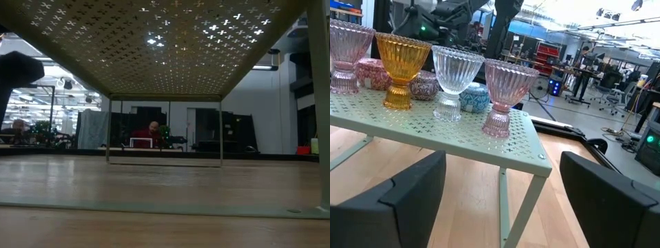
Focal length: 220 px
<question>How far ahead along the tool axis is the amber located at x=400, y=67 from the TCP? Measure in millimetres.</question>
<answer>It's 179 millimeters.</answer>
<question>Should the TCP slide left or right to align with the amber located at x=400, y=67?</question>
<answer>For the amber located at x=400, y=67, it's left.</answer>
<question>As the gripper's camera sees it, which way, up or down, to aim at the amber located at x=400, y=67?</question>
<answer>Move the hand up.</answer>
